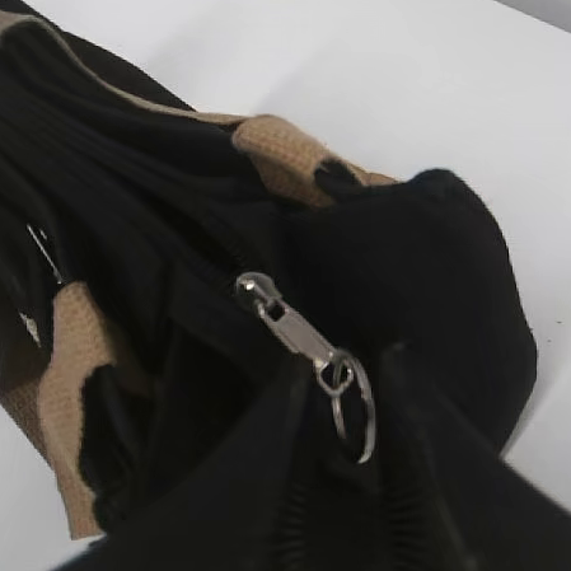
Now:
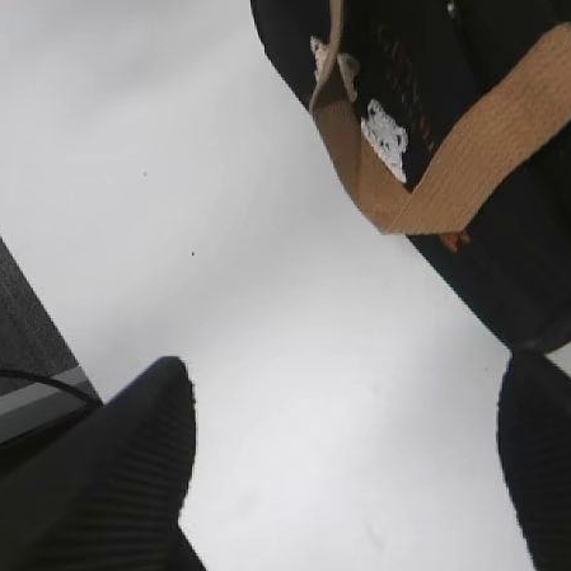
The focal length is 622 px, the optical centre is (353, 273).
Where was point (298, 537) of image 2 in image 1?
out of view
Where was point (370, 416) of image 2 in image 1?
out of view
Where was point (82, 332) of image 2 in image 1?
out of view
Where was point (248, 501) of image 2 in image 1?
out of view
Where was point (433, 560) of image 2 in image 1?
out of view
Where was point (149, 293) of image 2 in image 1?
out of view
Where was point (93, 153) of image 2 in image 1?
out of view
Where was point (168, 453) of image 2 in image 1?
on the gripper
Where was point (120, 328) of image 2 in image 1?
out of view
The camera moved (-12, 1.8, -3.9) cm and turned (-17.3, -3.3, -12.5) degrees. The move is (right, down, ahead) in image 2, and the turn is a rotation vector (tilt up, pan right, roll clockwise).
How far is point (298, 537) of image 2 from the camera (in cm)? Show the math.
Match in image 1: out of view, so can't triangulate
Depth by eye ~ 37.1 cm
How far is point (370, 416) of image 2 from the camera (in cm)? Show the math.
Match in image 1: out of view, so can't triangulate
Depth by eye ~ 37.5 cm
